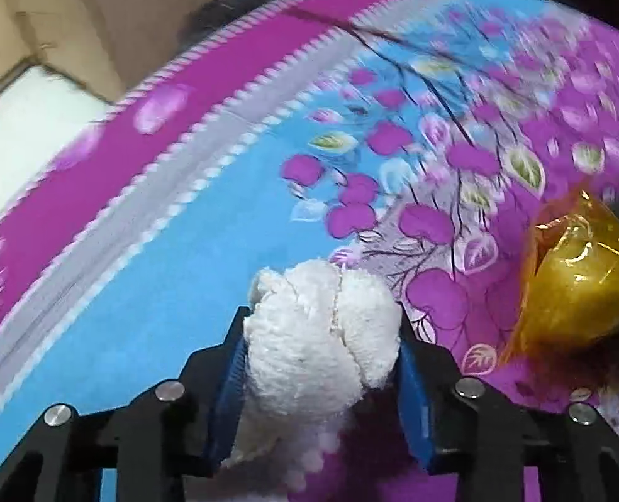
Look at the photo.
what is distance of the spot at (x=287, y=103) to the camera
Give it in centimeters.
roughly 21.0 cm
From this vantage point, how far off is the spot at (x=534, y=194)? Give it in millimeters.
roughly 159 mm
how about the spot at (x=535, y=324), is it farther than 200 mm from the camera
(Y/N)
N
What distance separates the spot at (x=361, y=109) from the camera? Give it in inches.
roughly 7.9 in
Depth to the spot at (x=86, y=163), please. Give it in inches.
roughly 8.2 in
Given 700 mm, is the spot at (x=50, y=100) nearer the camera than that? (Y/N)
N
